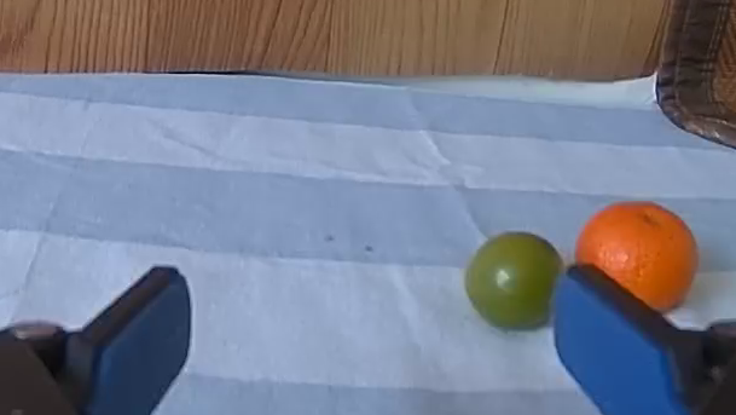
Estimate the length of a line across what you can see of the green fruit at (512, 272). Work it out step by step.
True size ≈ 2.7 cm
Endpoints: (499, 326), (522, 232)
Size in pixels = sqrt((522 - 499)^2 + (326 - 232)^2) = 97 px
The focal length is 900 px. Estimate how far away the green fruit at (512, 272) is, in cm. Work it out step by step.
Distance from the camera = focal length * true size / size in pixels = 900 * 2.7 / 97 = 25.1 cm
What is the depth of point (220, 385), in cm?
20.9
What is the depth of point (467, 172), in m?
0.356
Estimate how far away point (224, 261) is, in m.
0.265
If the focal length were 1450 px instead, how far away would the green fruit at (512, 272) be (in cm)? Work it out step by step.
Distance from the camera = focal length * true size / size in pixels = 1450 * 2.7 / 97 = 40.4 cm
